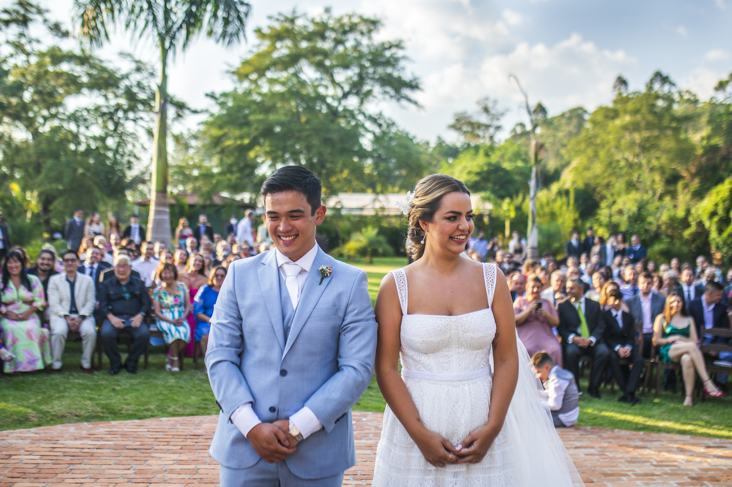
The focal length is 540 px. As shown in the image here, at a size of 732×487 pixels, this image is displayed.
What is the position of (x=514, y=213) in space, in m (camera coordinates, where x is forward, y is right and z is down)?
(31.03, 8.50, -1.71)

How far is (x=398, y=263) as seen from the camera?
28258mm

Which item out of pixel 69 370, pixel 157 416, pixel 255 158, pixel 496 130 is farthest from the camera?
pixel 496 130

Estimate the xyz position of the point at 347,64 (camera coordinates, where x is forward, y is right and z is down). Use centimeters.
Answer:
(2484, -88, -834)

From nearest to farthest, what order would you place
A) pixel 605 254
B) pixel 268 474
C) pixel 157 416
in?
pixel 268 474 < pixel 157 416 < pixel 605 254

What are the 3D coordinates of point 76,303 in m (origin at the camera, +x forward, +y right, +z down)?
(8.07, -4.40, 0.91)

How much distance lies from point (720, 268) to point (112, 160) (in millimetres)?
24134

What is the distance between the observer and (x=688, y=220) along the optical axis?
22.8 metres

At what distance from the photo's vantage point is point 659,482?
4.61 meters

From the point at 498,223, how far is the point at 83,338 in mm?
27739

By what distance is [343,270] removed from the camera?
251 cm

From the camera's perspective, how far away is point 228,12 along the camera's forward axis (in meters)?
12.6

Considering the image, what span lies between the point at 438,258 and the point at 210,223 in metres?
31.7

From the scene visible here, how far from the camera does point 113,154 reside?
24915 millimetres

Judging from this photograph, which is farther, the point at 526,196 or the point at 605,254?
the point at 526,196

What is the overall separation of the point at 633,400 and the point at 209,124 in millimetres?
20165

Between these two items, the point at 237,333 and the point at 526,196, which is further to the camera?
the point at 526,196

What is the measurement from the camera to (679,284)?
10.3m

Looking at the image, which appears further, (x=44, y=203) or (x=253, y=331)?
(x=44, y=203)

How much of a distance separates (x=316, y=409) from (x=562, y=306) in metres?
6.52

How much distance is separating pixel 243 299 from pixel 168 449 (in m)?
3.24

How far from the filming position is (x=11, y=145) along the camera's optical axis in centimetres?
2257

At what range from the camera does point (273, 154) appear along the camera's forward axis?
73.2ft
